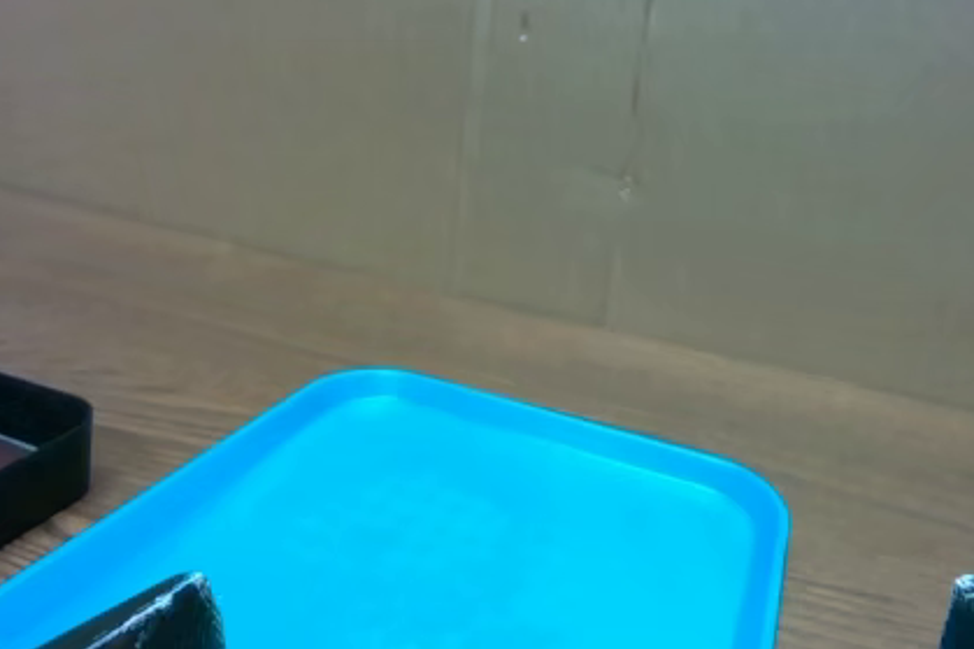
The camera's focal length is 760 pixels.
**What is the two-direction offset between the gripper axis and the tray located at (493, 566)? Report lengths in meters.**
0.042 meters left, 0.181 meters down

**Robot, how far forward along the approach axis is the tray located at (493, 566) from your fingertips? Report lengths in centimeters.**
Approx. 21.5 centimeters

